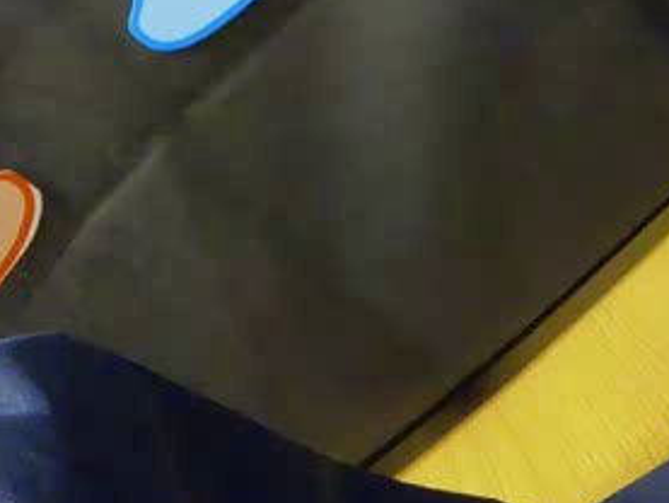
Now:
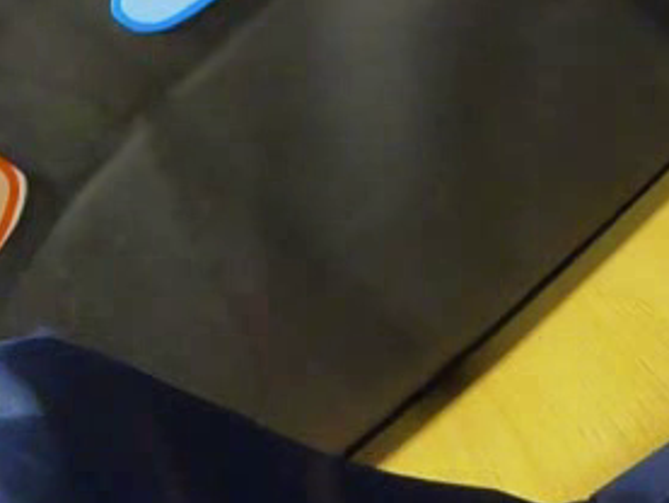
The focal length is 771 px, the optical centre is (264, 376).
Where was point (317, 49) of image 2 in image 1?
[333, 69]
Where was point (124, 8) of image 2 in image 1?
[142, 26]
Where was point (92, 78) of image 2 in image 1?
[109, 96]
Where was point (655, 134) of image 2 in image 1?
[667, 156]
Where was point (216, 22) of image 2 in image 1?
[233, 42]
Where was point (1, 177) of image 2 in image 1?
[17, 194]
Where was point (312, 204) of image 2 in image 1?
[326, 224]
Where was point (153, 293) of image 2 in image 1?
[166, 311]
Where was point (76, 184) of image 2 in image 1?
[91, 202]
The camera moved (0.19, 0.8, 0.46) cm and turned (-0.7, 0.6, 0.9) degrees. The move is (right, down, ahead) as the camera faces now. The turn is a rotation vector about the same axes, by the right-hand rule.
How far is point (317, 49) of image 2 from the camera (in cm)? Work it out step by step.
In image 1: (333, 69)
Lens distortion: too large to triangulate
Depth ≈ 45.7 cm
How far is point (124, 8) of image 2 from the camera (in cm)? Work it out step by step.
In image 1: (142, 26)
Lens distortion: too large to triangulate
Depth ≈ 43.8 cm
